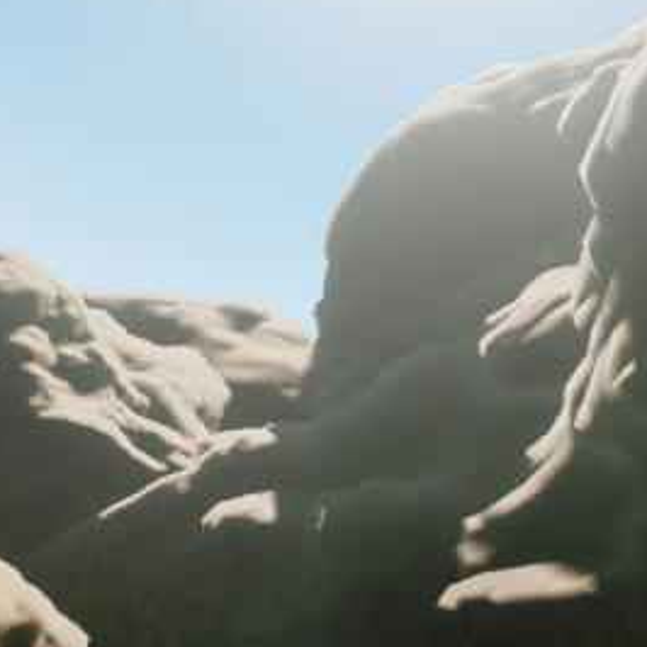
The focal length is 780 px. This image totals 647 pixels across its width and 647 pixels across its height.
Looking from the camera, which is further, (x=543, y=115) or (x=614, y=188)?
(x=543, y=115)

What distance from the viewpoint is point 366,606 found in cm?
3251

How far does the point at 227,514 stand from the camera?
144 ft

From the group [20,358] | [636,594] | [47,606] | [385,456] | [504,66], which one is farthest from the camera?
[504,66]

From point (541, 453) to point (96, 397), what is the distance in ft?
121

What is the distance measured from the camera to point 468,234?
67.7 metres

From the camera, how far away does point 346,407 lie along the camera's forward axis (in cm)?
5143

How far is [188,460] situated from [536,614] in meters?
41.1

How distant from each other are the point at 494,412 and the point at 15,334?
102ft

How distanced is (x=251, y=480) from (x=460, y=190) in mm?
31200

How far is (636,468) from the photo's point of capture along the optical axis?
24408mm

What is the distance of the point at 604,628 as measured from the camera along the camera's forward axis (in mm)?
22907

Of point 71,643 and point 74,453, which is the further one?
point 74,453

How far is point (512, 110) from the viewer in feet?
233

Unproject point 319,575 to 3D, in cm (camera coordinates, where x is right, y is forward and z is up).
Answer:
(-26, 3806, -1272)

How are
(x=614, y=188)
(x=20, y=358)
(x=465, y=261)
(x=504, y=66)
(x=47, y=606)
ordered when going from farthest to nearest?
(x=504, y=66)
(x=465, y=261)
(x=20, y=358)
(x=47, y=606)
(x=614, y=188)

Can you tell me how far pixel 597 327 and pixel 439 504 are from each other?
10.8 meters

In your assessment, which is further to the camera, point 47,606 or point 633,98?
point 47,606

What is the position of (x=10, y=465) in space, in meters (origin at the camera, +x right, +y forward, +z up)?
(-22.42, 52.11, -10.25)

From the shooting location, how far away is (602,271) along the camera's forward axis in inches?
1190

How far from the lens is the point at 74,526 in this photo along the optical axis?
52.6 metres

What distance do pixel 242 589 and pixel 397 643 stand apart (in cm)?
1318

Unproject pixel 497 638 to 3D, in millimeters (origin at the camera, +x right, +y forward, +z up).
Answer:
(5692, 26172, -10661)
